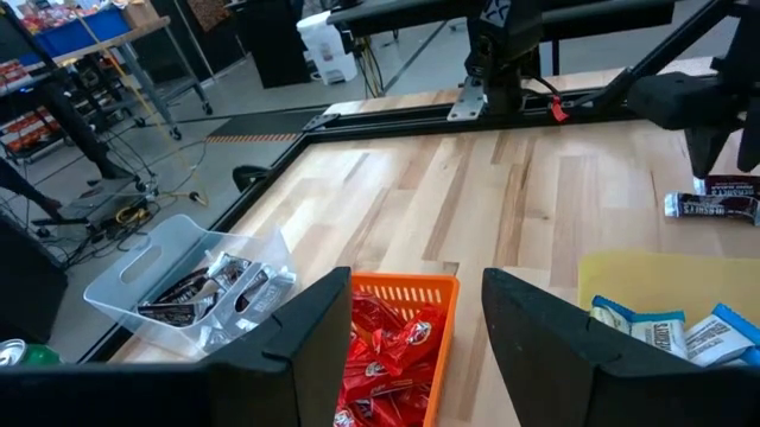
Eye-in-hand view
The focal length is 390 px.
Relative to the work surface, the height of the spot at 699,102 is 0.12 meters.
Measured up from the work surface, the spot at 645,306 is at 0.02 meters.
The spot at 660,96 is 0.13 meters above the work surface.
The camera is 0.30 meters above the work surface.
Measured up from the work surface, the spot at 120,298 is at 0.05 meters.
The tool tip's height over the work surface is 0.21 meters.
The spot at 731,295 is 0.03 meters above the work surface.
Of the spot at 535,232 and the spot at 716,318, the spot at 716,318 is higher.
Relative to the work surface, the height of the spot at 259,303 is 0.02 meters.
